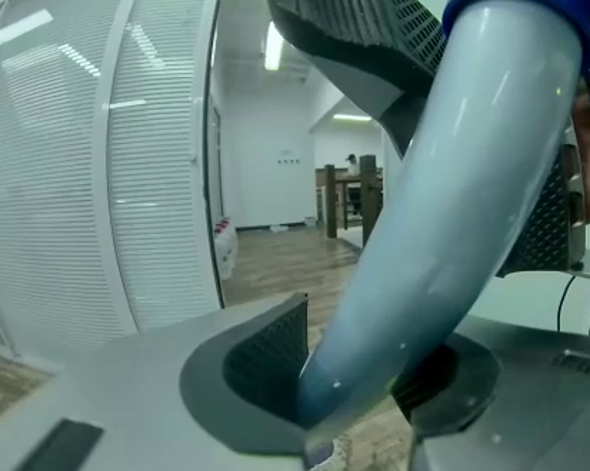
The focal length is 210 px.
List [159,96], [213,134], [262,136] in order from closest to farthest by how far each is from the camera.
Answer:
[159,96] < [213,134] < [262,136]

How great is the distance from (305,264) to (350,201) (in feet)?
6.230

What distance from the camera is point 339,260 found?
2.906 metres

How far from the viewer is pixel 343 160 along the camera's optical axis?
4.670 m

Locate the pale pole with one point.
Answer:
[473, 181]

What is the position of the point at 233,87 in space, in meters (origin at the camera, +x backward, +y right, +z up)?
(-4.011, -1.477, 3.138)

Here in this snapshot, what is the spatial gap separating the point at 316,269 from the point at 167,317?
1.934 metres

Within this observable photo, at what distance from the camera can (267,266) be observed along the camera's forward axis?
2993mm

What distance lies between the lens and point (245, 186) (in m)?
4.567

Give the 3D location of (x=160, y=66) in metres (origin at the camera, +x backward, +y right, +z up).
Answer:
(-0.738, -0.655, 0.718)

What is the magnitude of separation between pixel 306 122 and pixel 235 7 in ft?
9.097

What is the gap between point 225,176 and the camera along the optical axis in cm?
443.9

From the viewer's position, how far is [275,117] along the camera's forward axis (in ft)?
14.191

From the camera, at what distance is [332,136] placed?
176.95 inches

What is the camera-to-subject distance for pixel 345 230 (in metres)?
4.297

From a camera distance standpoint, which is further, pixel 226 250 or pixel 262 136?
pixel 262 136

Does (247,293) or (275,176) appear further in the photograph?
(275,176)

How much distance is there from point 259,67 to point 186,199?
4677mm
